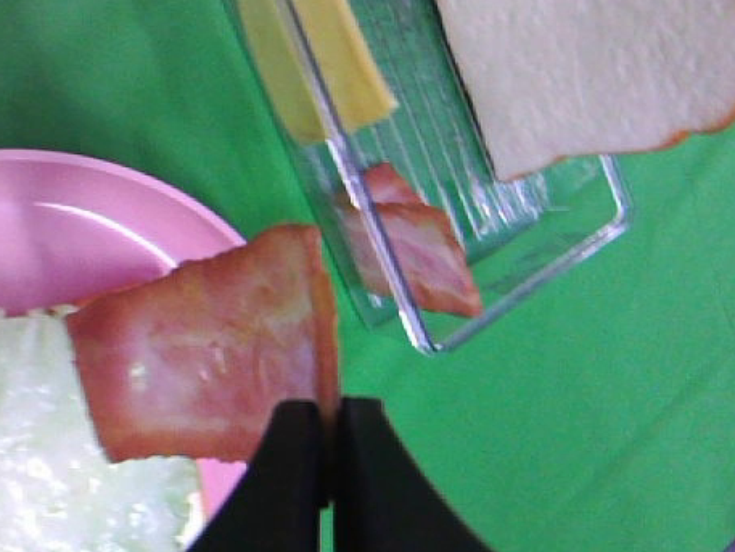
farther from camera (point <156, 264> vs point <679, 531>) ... Point <679, 531>.
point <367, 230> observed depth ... 28.7 centimeters.
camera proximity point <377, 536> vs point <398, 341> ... Point <377, 536>.
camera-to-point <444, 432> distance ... 35.8 centimeters.
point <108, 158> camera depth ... 27.7 centimeters.
